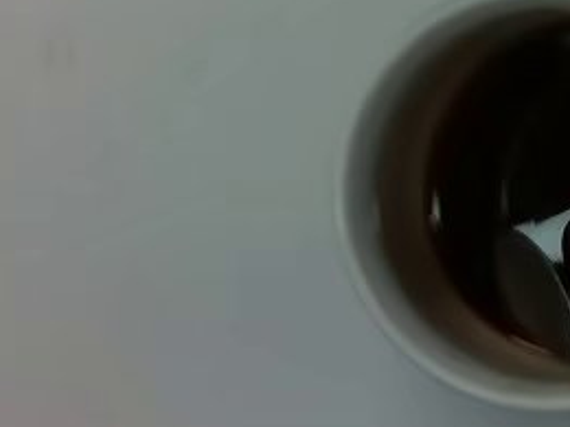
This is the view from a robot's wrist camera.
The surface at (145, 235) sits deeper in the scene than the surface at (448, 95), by 8.0 cm.
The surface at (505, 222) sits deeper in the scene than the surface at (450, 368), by 7.3 cm.
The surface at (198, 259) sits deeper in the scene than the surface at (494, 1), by 11.8 cm.
